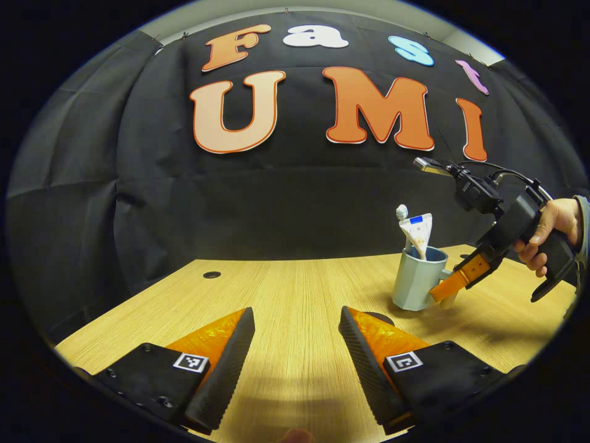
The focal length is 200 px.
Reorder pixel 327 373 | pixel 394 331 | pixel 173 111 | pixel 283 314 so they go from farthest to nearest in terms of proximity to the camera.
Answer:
pixel 173 111 → pixel 283 314 → pixel 327 373 → pixel 394 331

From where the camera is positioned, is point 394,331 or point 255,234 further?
point 255,234

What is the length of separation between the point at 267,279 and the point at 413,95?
808 millimetres

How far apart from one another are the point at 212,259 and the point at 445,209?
844 millimetres

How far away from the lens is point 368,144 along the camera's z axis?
50.7 centimetres

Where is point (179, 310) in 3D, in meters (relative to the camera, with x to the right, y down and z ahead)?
(-0.241, 0.207, 0.317)

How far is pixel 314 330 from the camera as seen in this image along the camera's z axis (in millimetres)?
275

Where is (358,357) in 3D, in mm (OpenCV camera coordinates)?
(37, 89, 84)

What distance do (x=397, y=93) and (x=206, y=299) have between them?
85.1 cm

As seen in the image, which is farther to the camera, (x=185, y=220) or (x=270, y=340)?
(x=185, y=220)

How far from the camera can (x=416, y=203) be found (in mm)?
562

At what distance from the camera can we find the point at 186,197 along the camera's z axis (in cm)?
53.6

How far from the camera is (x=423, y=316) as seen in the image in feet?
0.865

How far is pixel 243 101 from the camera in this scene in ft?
1.504

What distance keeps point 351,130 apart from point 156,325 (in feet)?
2.327

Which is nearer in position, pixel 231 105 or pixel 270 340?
pixel 270 340

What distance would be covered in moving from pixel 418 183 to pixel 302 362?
2.077 ft

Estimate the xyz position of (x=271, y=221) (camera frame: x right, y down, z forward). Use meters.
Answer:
(-0.069, -0.001, 0.569)

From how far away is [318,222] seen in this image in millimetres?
574

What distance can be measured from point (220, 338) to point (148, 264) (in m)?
0.615

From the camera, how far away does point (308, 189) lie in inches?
21.40

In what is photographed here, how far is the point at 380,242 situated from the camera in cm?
59.9

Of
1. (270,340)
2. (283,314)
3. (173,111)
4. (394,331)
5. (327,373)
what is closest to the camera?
(394,331)
